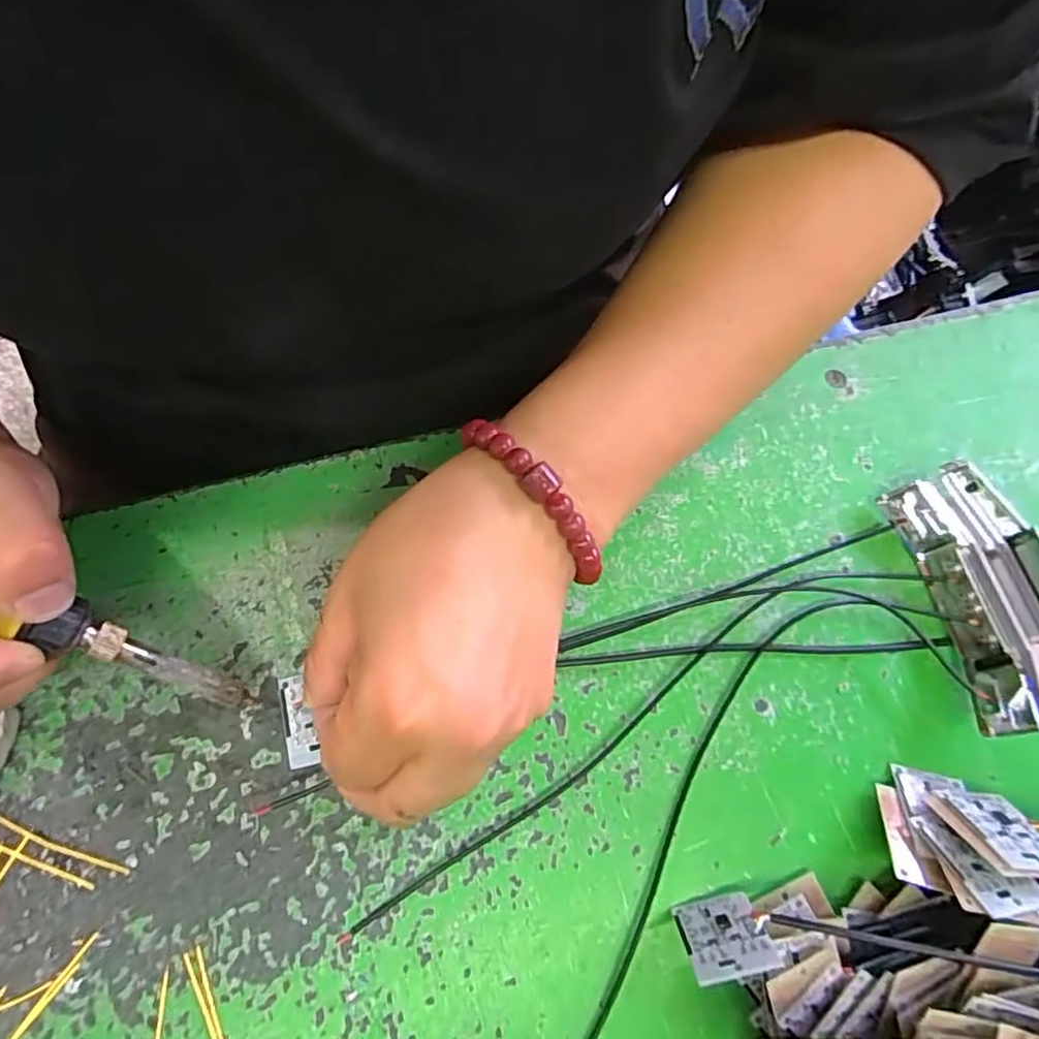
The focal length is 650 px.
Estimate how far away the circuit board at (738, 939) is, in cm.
20.2
